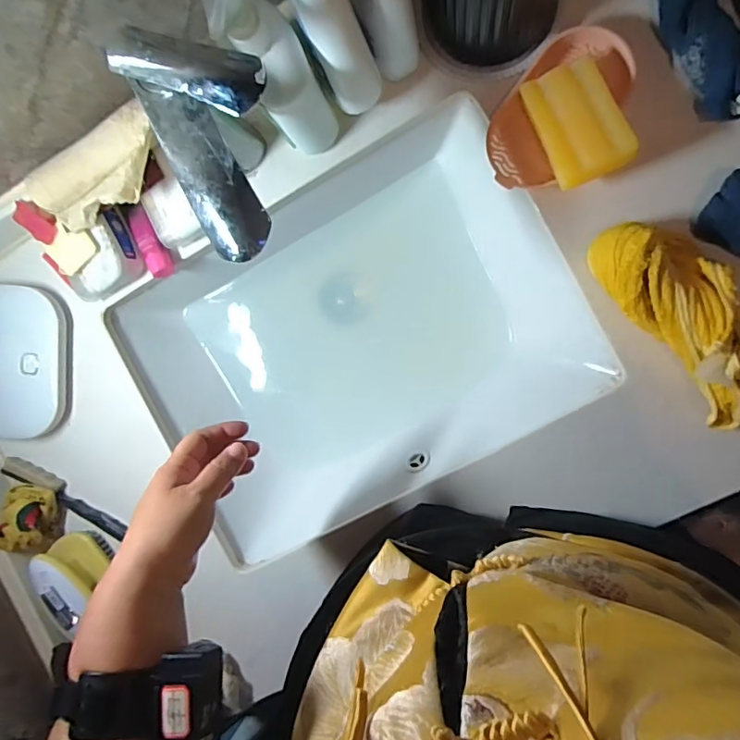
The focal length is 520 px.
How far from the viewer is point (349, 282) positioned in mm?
670

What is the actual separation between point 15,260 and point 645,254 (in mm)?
640

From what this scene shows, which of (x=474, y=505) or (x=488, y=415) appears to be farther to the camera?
(x=488, y=415)

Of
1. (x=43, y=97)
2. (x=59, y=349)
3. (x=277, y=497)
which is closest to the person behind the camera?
(x=43, y=97)

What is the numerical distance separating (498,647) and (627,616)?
0.068 metres

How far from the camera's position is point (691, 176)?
49.3 centimetres

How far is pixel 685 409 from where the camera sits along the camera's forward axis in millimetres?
493

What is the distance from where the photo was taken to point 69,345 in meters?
0.573

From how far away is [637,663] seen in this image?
0.217m

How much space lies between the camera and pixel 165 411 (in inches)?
24.12

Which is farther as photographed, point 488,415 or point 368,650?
point 488,415

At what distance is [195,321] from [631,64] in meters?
0.521

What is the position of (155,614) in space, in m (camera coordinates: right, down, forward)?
(-0.147, 0.168, 0.360)

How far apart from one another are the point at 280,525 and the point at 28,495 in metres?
0.269

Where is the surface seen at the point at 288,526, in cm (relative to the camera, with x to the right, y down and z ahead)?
(-9.6, 18.4, 61.5)

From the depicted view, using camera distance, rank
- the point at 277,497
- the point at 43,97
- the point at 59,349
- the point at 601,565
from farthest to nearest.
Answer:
the point at 277,497, the point at 59,349, the point at 43,97, the point at 601,565

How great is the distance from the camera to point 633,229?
445mm

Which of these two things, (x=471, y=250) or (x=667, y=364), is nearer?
(x=667, y=364)

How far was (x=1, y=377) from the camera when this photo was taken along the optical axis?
568mm

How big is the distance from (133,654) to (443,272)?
48.7cm

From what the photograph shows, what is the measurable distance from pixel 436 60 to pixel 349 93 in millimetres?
104

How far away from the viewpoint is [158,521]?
370 millimetres

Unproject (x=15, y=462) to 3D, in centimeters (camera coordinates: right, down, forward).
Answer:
(-39.1, 10.3, 57.9)
